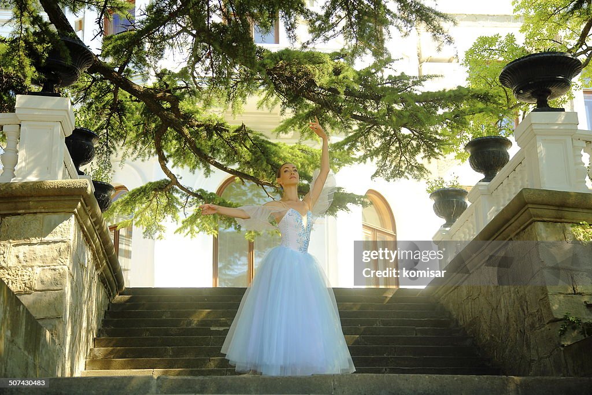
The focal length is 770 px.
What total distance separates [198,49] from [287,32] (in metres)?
1.05

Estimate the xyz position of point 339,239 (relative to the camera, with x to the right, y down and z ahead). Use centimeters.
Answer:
(87, 85, 1534)

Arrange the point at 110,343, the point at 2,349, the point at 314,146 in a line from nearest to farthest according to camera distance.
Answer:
1. the point at 2,349
2. the point at 110,343
3. the point at 314,146

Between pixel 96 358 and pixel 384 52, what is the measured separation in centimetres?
445

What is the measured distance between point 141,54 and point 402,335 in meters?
4.36

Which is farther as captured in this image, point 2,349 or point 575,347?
point 575,347

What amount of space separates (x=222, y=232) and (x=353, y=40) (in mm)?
8805

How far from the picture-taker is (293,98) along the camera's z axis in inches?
334

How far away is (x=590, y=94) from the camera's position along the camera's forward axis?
1772cm

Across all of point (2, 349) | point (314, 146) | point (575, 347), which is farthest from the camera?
point (314, 146)

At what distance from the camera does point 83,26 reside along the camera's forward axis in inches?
623

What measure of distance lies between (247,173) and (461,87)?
11.6ft

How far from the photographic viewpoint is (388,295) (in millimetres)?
10500

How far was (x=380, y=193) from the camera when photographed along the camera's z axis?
55.0ft

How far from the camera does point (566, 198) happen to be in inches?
280

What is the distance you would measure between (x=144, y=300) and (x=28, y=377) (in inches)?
196

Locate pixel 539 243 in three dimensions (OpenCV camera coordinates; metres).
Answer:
(2.24, 0.43, 7.05)

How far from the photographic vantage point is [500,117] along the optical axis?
356 inches

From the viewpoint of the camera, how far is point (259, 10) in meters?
6.47

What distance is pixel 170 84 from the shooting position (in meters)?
9.05

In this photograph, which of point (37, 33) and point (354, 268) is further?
point (354, 268)

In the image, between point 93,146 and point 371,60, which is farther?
point 371,60

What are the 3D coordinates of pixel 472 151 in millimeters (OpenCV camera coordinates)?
(2257, -584, 9789)
